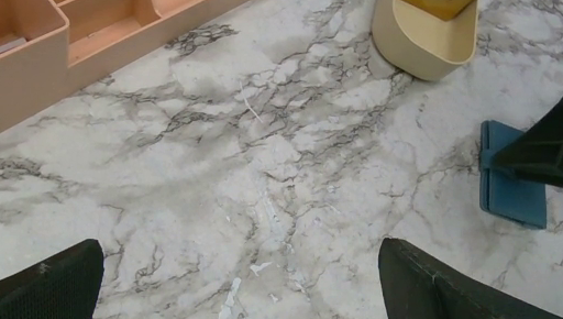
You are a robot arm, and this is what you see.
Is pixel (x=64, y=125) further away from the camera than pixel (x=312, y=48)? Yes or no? No
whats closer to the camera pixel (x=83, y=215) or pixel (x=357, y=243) pixel (x=83, y=215)
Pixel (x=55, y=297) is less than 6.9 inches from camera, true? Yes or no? Yes
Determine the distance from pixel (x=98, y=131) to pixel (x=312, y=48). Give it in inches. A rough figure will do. 9
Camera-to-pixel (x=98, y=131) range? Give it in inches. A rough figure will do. 14
